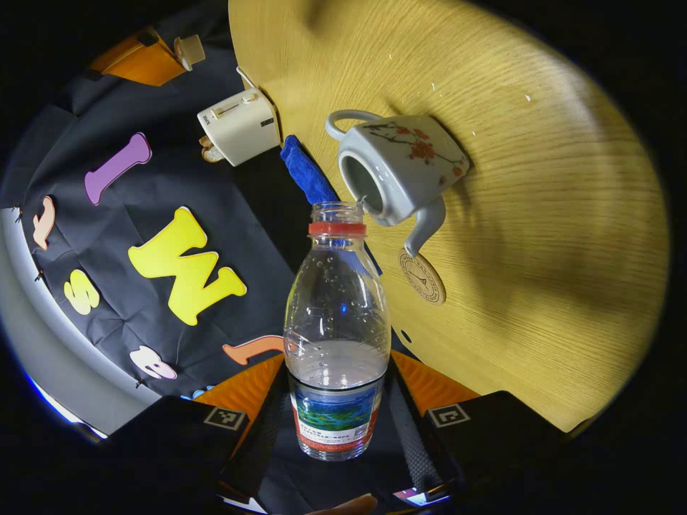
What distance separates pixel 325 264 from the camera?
10.5cm

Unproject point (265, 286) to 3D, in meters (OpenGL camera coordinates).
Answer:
(-0.224, -0.095, -0.622)

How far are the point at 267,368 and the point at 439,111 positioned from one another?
0.218 m

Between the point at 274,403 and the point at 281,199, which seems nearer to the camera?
the point at 274,403

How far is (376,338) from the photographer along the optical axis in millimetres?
102

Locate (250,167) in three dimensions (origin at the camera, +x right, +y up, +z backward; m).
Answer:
(-0.263, 0.290, -0.558)

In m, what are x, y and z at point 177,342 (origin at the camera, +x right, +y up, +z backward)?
(-0.606, -0.354, -0.610)

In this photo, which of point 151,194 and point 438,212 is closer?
point 438,212

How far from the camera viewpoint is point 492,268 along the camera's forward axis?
0.167 meters

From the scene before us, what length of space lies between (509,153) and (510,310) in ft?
0.507

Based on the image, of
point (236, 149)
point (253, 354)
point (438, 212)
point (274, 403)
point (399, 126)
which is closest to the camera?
point (274, 403)

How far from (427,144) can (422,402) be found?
151mm

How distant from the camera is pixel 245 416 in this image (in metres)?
0.060

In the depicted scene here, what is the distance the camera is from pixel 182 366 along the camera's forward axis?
2.092 ft

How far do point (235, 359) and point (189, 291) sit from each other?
32.4 centimetres

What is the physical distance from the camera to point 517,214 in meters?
0.115

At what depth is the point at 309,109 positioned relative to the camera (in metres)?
0.296

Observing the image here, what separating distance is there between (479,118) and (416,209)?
8.3 centimetres

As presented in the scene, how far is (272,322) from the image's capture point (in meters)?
0.650

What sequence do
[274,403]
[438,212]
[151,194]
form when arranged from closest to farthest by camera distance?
[274,403] < [438,212] < [151,194]

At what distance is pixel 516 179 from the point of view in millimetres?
100

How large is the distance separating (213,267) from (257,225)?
19.6 centimetres

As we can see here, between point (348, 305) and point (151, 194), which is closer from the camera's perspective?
point (348, 305)
